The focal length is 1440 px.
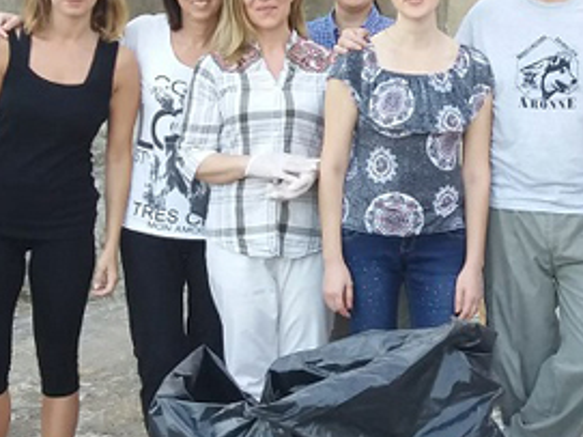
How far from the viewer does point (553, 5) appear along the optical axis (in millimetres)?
3966

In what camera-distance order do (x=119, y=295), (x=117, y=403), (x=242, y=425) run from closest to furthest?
1. (x=242, y=425)
2. (x=117, y=403)
3. (x=119, y=295)

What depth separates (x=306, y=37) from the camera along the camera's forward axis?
13.2ft

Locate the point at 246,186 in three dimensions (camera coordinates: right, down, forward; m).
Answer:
(-0.12, -0.09, 3.87)

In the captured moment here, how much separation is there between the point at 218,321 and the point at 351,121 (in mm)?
749

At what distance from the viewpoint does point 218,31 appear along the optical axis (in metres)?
3.93

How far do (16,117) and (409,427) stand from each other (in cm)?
163

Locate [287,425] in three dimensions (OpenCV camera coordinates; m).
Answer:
(-0.01, 0.40, 2.81)

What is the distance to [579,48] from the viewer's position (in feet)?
12.8

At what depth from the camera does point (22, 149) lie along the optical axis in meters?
4.03

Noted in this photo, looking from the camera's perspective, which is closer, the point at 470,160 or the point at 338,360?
the point at 338,360

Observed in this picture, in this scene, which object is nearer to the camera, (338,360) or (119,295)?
(338,360)

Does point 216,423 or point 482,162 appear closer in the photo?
point 216,423

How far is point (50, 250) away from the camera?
4.08m

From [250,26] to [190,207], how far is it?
1.76ft

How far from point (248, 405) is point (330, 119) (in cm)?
112

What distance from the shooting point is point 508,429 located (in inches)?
162

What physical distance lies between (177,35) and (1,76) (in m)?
0.50

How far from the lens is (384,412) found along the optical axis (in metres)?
2.87

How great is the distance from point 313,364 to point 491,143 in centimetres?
115

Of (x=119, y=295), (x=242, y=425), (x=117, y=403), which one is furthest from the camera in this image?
(x=119, y=295)

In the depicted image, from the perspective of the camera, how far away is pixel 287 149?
389 cm

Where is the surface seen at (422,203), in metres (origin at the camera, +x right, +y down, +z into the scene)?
(0.35, -0.04, 3.80)
